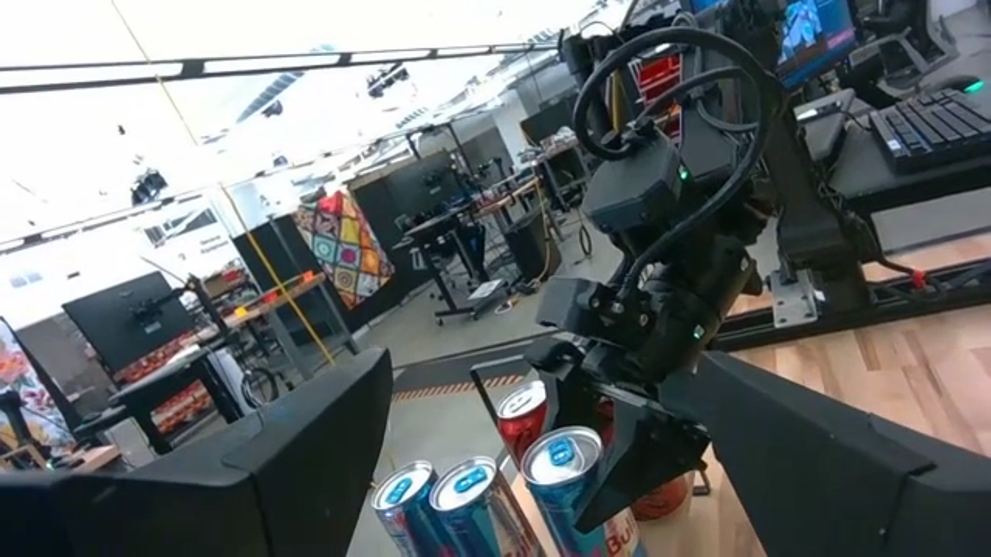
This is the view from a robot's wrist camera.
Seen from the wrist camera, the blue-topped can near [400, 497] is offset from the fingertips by 0.085 m left.
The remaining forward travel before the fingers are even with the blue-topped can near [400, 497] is 0.197 m.
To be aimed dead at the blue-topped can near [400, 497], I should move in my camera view down.
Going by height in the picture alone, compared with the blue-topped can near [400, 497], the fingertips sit higher.
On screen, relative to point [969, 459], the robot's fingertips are higher.
